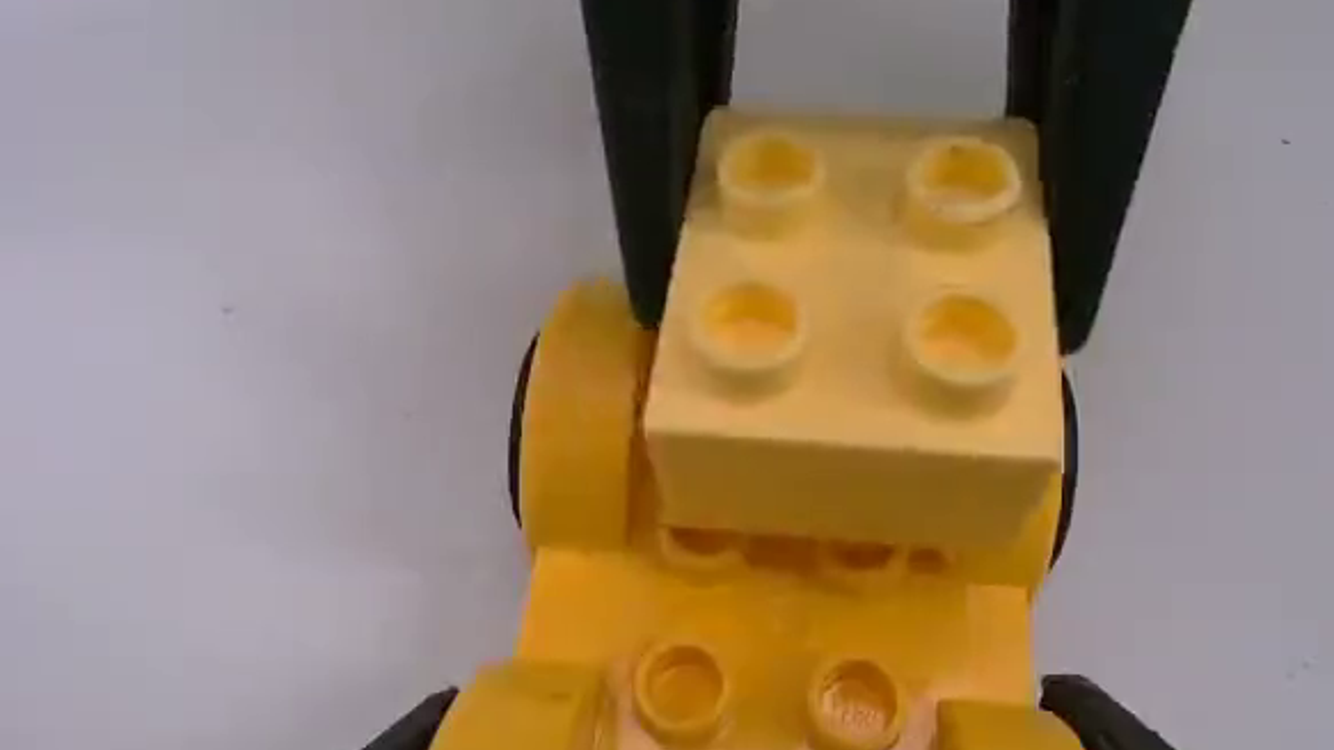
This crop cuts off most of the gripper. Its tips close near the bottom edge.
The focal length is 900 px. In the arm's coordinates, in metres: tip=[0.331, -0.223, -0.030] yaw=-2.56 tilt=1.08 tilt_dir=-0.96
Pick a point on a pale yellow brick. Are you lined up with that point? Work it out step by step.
Pale yellow brick: at (859, 273)
Where the gripper would land, going straight down: (756, 732)
Error right in the image ≈ 0.011 m
Error up in the image ≈ 0.026 m
Image right, in the arm's axes = (cos(yaw), sin(yaw)) = (cos(-2.56), sin(-2.56)) = (-0.836, -0.549)
Image up, in the arm's axes = (-sin(yaw), cos(yaw)) = (0.549, -0.836)
Move = error right × image right + error up × image up = 0.011 × (-0.836, -0.549) + 0.026 × (0.549, -0.836) = (0.005, -0.028) m
New position = tip + move = (0.331, -0.223) + (0.005, -0.028) = (0.336, -0.251) m
Distance to move = √(0.005² + (-0.028)²) = 0.028 m
Lined up (within 0.02 m)? 0.028 ≥ 0.02, so no
